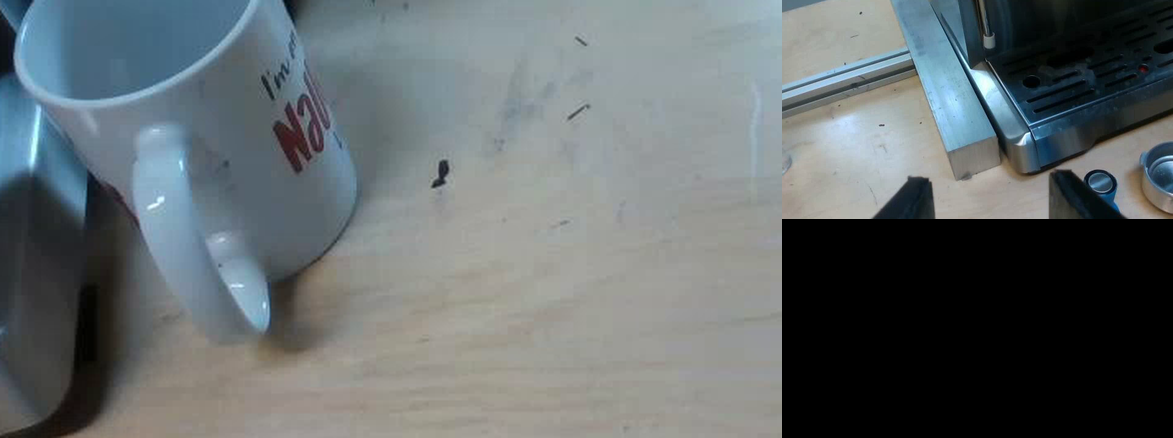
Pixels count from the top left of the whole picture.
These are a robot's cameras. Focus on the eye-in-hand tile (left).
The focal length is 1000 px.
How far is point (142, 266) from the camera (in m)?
0.38
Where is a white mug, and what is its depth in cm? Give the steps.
Pixel: (183, 122)
Edge pixels: (110, 188), (303, 50)
Span in the image = sqrt((303 - 110)^2 + (188 - 50)^2) = 237 px
Physical span: about 7.4 cm
Depth = focal length * physical span / span in the image = 1000 * 7.4 / 237 = 31.2 cm
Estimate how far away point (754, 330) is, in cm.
30.3
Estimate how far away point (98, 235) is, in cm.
39.0
